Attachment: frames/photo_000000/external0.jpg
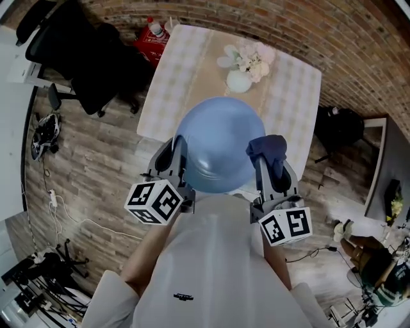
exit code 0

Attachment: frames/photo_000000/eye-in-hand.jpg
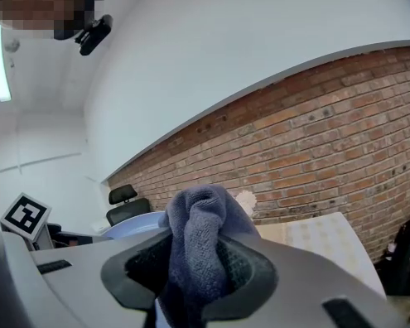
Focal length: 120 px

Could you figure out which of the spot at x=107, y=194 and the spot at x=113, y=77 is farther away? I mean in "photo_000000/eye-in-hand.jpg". spot at x=107, y=194
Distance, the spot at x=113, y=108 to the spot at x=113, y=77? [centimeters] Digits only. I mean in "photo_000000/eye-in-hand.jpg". 44
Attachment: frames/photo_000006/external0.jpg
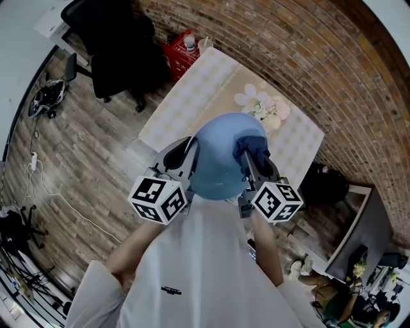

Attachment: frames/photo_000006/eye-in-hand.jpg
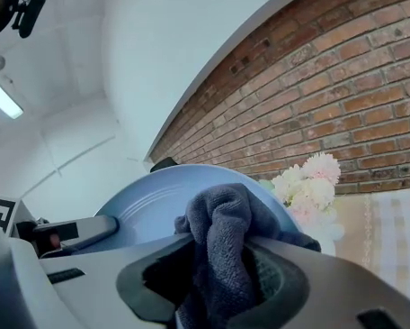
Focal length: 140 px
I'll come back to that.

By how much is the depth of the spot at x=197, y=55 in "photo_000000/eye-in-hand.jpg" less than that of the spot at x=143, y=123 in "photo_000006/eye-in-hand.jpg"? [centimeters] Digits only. 87
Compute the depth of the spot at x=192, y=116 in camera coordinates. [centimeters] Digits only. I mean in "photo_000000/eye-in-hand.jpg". 72
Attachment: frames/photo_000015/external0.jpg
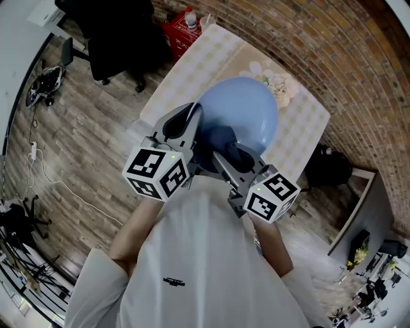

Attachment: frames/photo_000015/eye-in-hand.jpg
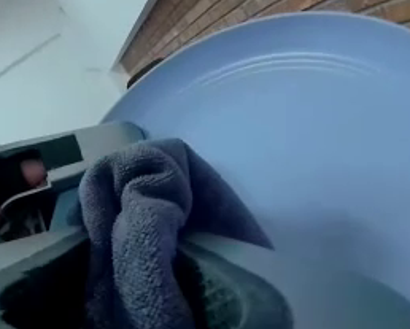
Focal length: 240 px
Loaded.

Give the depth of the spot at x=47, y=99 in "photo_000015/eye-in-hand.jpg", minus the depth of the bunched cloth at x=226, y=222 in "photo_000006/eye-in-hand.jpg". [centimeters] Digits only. 216
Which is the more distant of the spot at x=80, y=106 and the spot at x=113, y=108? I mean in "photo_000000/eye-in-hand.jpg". spot at x=80, y=106
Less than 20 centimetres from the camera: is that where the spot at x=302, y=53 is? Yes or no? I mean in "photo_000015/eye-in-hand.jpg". yes
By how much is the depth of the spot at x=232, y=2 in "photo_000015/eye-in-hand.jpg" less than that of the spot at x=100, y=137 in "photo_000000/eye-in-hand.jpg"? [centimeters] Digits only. 80
